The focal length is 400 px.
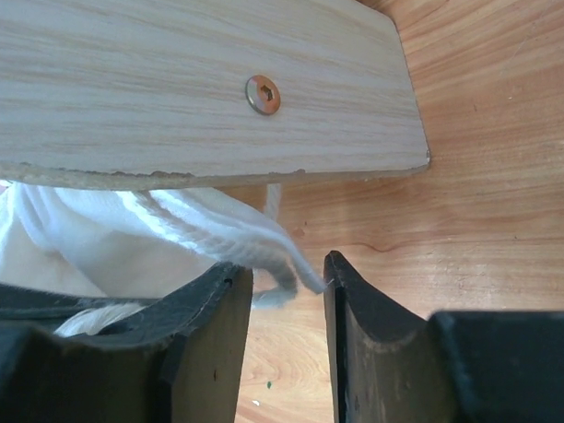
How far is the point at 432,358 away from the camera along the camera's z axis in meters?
0.03

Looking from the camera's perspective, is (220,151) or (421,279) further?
(421,279)

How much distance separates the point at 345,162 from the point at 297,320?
0.494 feet

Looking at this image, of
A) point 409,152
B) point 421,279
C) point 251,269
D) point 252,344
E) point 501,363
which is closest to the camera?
point 501,363

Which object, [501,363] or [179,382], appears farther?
[179,382]

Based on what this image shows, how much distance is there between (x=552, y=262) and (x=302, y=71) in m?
0.12

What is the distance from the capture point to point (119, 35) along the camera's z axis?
0.297 feet

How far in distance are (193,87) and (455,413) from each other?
0.09 metres

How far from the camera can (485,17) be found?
0.517 ft

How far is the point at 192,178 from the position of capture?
0.10 m

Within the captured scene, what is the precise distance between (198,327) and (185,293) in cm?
2.4

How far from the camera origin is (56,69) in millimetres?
80

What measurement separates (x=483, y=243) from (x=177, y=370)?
5.76 inches

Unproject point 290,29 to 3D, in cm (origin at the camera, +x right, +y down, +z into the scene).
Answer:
(0.3, -6.2, 13.2)

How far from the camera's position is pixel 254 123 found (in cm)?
11.2

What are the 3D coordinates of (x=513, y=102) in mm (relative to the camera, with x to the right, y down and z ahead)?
(93, -44, 153)

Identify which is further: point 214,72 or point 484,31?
point 484,31

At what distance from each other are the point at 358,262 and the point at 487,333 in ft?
0.61

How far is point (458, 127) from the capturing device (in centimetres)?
17.0

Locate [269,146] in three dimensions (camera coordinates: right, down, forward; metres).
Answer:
(-0.003, -0.019, 0.114)

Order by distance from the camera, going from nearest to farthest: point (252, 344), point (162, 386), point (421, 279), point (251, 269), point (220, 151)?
point (162, 386), point (220, 151), point (251, 269), point (421, 279), point (252, 344)

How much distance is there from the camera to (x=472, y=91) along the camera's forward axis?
164 mm

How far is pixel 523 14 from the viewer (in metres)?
0.15
